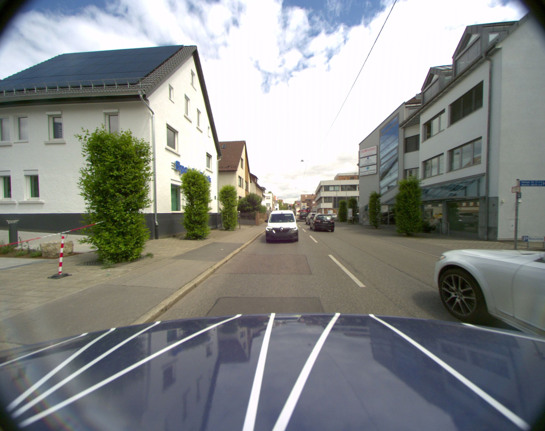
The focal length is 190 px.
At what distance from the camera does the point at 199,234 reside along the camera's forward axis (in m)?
10.1

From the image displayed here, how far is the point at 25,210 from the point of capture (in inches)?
394

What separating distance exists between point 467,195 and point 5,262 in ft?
70.4

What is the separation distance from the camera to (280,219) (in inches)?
509

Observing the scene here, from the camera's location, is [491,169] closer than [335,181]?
Yes

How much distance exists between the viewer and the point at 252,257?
7408 millimetres

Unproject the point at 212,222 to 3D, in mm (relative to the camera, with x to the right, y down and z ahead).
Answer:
(-5207, 400, 16380)

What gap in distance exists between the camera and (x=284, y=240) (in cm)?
1172

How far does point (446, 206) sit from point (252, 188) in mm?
31752

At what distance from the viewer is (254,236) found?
42.5 feet

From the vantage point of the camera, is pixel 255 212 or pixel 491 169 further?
pixel 255 212

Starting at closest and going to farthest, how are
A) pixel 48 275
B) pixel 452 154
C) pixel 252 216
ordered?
pixel 48 275, pixel 452 154, pixel 252 216

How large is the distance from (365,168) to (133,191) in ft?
76.3

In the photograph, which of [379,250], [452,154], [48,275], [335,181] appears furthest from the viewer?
[335,181]

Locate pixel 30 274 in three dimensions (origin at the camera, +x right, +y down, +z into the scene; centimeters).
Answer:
(-593, 139, 466)

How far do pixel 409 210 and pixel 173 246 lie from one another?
1403 centimetres

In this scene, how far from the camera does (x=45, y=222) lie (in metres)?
9.85

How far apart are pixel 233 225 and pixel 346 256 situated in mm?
10532

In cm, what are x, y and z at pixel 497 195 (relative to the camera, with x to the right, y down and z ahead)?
(1194, -118, 1021)

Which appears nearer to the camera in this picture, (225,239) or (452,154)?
(225,239)

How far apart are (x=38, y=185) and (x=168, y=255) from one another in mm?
9232

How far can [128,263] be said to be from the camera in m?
5.32

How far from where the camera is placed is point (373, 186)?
22.1 meters
